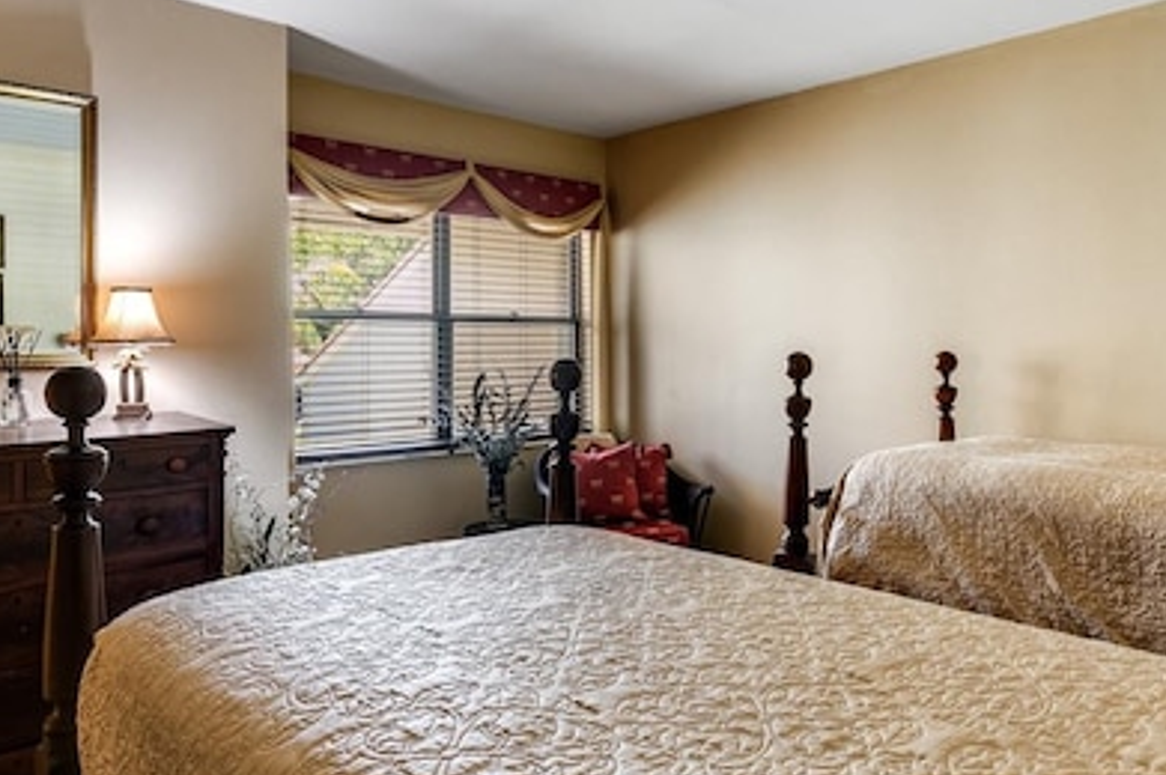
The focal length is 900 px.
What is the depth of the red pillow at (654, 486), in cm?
443.4
